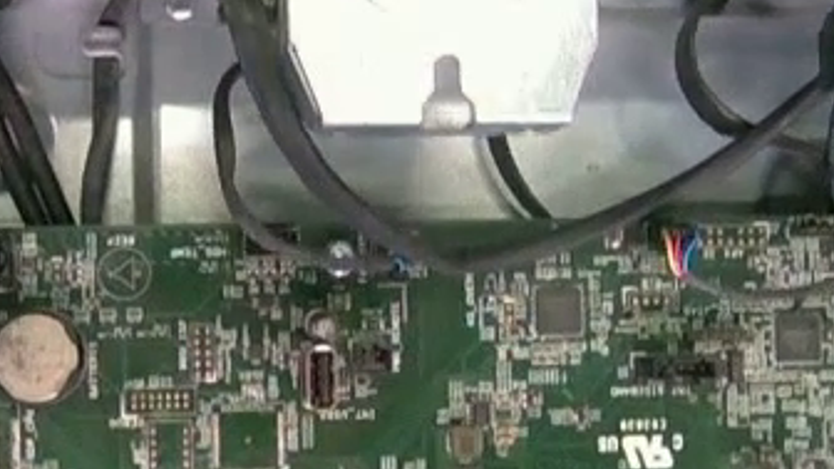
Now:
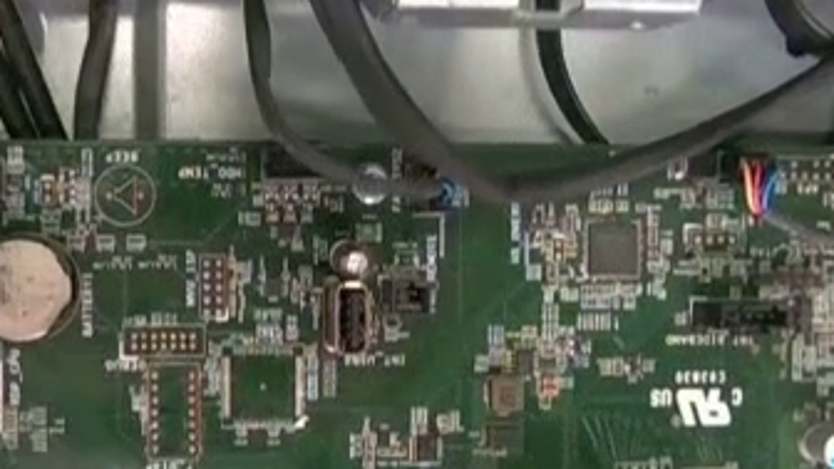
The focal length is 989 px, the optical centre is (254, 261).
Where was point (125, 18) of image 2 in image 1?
[124, 117]
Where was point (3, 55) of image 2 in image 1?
[19, 153]
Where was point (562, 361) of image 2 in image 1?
[516, 412]
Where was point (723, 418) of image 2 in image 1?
[666, 461]
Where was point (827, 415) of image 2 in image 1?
[762, 457]
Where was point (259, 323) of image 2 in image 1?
[244, 384]
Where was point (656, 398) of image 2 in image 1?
[603, 444]
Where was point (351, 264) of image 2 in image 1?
[320, 330]
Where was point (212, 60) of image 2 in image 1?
[201, 152]
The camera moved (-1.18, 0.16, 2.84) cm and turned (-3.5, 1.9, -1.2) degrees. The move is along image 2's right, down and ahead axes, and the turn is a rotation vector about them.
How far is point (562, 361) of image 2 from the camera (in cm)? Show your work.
Match in image 1: (516, 412)
Lens distortion: small
Corrected for the turn = (516, 412) rotated by (3.5, -1.9, 1.2) degrees = (477, 355)
Parallax in x = 477 - 562 = -85 px
Pixels from centre = 477 - 254 = 223 px
Depth = (focal length × move right - pixels from centre × move ahead) / parallax = (989 × (-1.18) - 223 × 2.84) / (-85) = (-1167.02 - 633.32) / (-85) = -1800.34 / (-85) = 21.2 cm
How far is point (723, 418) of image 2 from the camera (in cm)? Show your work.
Match in image 1: (666, 461)
Lens distortion: small
Corrected for the turn = (666, 461) rotated by (3.5, -1.9, 1.2) degrees = (620, 405)
Parallax in x = 620 - 723 = -103 px
Pixels from centre = 620 - 254 = 366 px
Depth = (focal length × move right - pixels from centre × move ahead) / parallax = (989 × (-1.18) - 366 × 2.84) / (-103) = (-1167.02 - 1039.44) / (-103) = -2206.46 / (-103) = 21.4 cm
